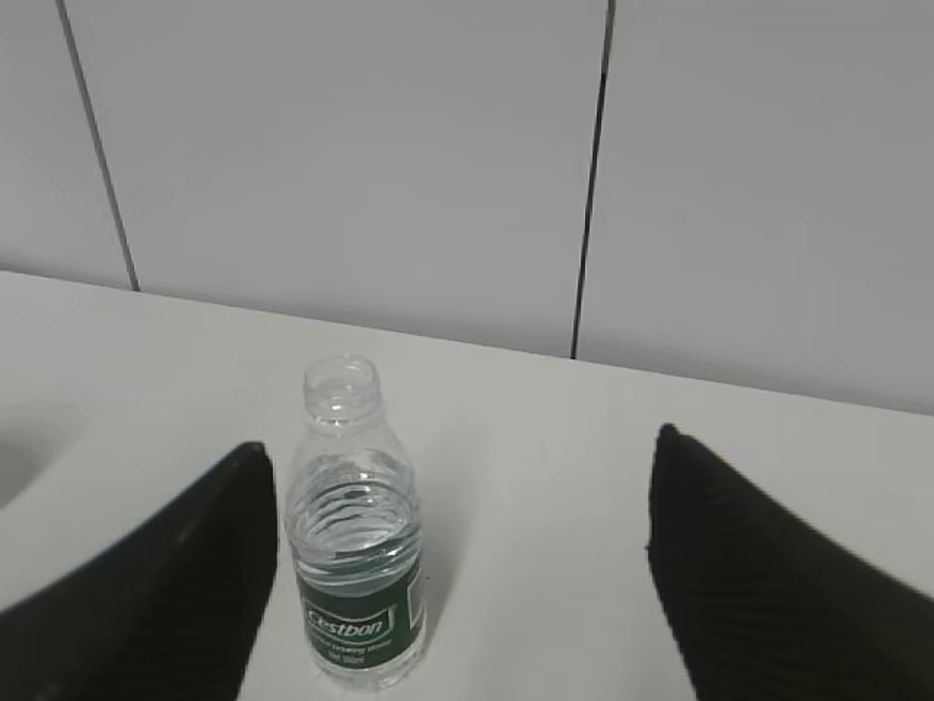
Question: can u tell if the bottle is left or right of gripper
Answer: left

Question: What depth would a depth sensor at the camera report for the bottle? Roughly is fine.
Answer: 30 cm

